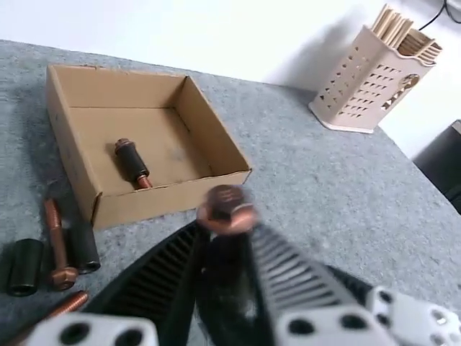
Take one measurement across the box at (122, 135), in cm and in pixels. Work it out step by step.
True span ≈ 15.4 cm
Endpoints: (59, 150), (216, 115)
Span in pixels = √((216 − 59)² + (150 − 115)²) = 161 px
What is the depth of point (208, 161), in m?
0.362
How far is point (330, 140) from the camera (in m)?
0.499
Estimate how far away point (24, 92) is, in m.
0.319
